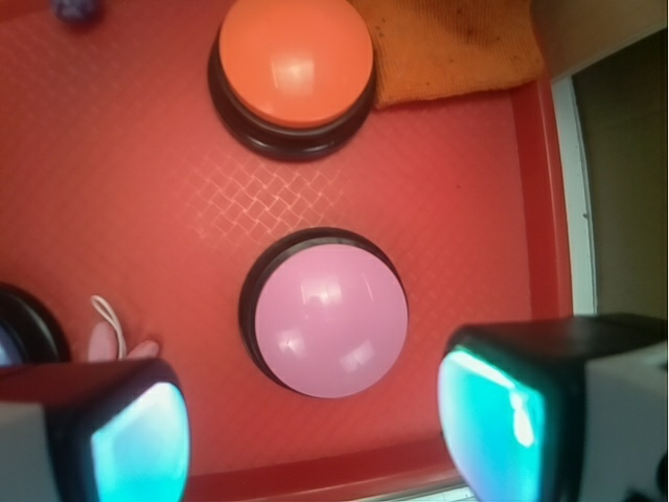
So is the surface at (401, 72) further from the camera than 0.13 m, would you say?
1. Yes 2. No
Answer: 1.
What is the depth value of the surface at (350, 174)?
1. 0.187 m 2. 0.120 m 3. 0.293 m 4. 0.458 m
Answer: 1.
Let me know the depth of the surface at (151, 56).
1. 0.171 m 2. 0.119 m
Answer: 1.
